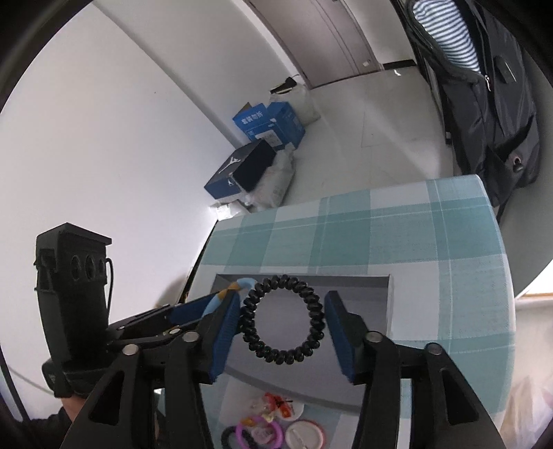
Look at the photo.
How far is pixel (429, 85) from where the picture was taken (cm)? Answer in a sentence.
The camera is separated from pixel (429, 85) by 96.5 centimetres.
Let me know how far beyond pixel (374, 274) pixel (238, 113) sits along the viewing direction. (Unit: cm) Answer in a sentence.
The extra depth of pixel (238, 113) over pixel (374, 274) is 105.3 centimetres.
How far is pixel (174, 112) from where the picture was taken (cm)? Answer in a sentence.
Pixel (174, 112) is at a depth of 89.4 centimetres.
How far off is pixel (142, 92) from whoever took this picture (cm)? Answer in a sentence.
The z-distance from the camera to pixel (142, 92) is 71.8 centimetres.
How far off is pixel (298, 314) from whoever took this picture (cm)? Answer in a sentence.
The image puts pixel (298, 314) at a depth of 21.9 centimetres.
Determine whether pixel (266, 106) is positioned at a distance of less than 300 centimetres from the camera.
Yes.
